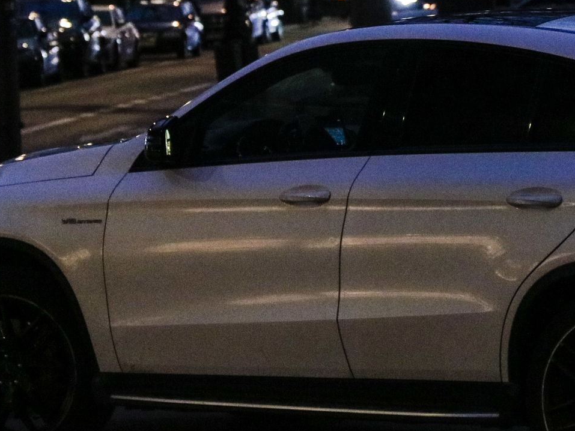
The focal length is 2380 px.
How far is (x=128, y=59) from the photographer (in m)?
57.3

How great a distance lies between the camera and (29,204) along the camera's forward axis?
8.97 m

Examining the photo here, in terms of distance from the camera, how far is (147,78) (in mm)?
50513

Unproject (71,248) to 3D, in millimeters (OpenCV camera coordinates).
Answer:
(-790, 122, 8840)

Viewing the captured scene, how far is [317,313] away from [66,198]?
1.18 meters

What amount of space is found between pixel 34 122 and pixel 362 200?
91.2 ft

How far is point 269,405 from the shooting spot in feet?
27.7

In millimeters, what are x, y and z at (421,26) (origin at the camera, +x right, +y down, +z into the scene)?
(479, -677, 8516)

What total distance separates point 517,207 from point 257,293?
108cm

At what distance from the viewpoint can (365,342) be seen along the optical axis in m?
8.14

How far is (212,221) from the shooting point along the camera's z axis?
8534 mm

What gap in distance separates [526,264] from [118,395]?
181cm

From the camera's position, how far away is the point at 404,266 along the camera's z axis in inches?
317

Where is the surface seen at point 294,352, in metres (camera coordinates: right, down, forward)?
(0.02, 0.48, 8.33)

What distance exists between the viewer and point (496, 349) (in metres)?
7.89

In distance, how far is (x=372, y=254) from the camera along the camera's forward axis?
320 inches

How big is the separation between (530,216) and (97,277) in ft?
5.89

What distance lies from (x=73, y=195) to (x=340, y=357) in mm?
1303
